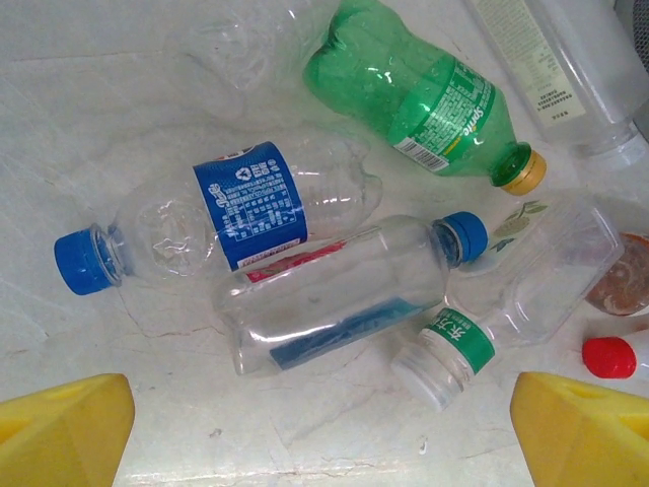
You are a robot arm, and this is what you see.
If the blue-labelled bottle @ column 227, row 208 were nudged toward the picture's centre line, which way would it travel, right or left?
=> Right
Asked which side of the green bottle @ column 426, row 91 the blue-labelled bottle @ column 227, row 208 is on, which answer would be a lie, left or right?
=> Right
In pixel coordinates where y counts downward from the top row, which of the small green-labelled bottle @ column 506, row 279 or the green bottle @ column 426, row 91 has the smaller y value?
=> The green bottle
